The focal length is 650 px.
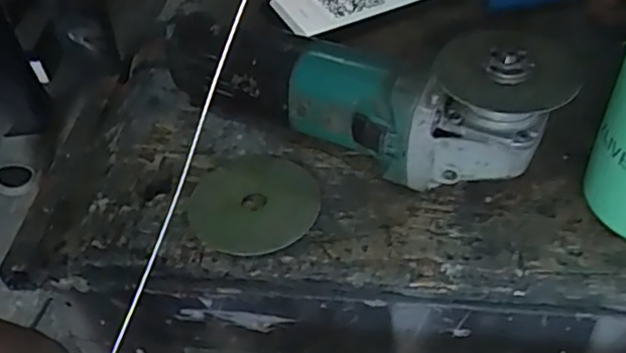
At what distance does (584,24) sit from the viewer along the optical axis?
0.516 m

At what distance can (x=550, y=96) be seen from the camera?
0.341 meters

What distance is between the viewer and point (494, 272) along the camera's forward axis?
36.9 centimetres

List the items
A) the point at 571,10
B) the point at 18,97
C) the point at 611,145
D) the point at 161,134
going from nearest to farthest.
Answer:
1. the point at 611,145
2. the point at 161,134
3. the point at 571,10
4. the point at 18,97

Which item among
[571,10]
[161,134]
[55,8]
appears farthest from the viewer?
[55,8]

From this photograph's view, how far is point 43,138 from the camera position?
4.525 feet

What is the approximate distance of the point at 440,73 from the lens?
0.362 meters

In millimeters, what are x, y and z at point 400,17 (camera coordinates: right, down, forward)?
(74, -133, 548)

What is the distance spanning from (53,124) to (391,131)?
1236 millimetres

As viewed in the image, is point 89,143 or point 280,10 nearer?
point 89,143

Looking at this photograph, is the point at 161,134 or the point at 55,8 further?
the point at 55,8

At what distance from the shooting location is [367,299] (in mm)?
381

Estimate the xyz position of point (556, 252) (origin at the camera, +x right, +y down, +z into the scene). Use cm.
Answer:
(14.0, 4.4, 37.5)

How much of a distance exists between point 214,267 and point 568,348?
216mm

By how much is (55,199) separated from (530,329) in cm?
31.1

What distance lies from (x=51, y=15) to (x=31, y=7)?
0.122ft

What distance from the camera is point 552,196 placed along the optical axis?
15.98 inches

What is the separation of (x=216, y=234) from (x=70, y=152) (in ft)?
0.461

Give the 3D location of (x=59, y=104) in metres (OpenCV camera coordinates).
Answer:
(-0.555, -0.158, 1.423)

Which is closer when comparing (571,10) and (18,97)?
(571,10)

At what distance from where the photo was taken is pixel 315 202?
16.07 inches

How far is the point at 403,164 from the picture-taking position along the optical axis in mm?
386

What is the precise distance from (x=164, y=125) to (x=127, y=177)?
46 mm
